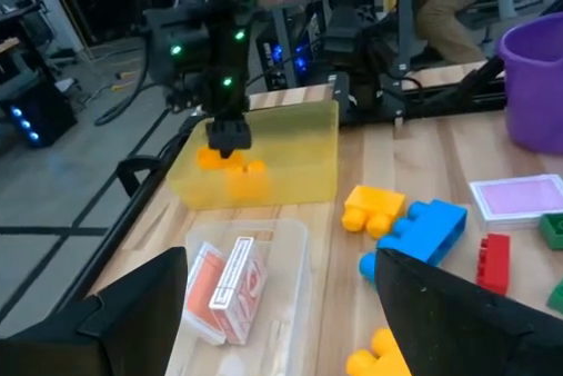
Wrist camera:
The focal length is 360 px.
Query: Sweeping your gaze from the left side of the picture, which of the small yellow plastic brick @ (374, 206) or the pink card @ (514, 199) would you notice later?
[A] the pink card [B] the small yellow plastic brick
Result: A
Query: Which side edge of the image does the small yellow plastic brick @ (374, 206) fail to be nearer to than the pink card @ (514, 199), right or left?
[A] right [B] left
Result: A
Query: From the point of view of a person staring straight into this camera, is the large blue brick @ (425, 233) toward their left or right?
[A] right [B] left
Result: B
